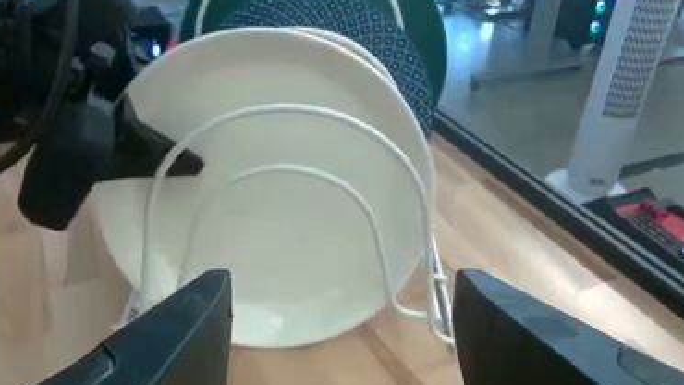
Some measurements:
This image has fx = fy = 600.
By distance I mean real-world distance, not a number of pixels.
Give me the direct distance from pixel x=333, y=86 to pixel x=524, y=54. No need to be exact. Approximately 3130mm.
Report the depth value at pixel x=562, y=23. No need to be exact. That's 3170mm.
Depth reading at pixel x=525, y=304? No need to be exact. 91mm, roughly.
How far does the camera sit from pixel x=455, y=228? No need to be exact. I'd say 570mm.
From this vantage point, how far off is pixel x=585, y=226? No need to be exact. Roughly 558mm from the viewpoint.
